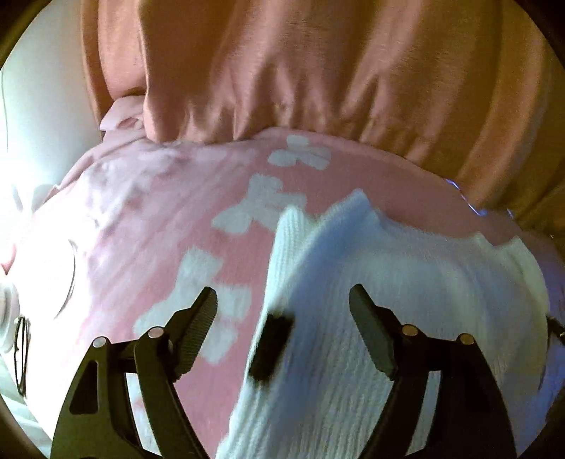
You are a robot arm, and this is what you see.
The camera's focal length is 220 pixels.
What's the depth to the gathered orange curtain at [318, 71]?
1: 6.4 inches 2: 4.0 inches 3: 10.2 inches 4: 16.2 inches
Answer: 3
please estimate depth for pixel [185, 267]
1: 4.2 inches 2: 8.2 inches 3: 1.1 inches 4: 2.1 inches
Answer: 2
how far is the pink blanket at [170, 219] from pixel [185, 267] in real life
1: 0.8 inches 2: 1.6 inches 3: 3.0 inches
Answer: 3
distance from camera to the pink blanket at [170, 219]?
1: 9.7 inches 2: 28.5 inches 3: 16.6 inches
Answer: 1
closer to camera: pixel [227, 117] or pixel [297, 248]?
1: pixel [297, 248] 2: pixel [227, 117]
Answer: 1
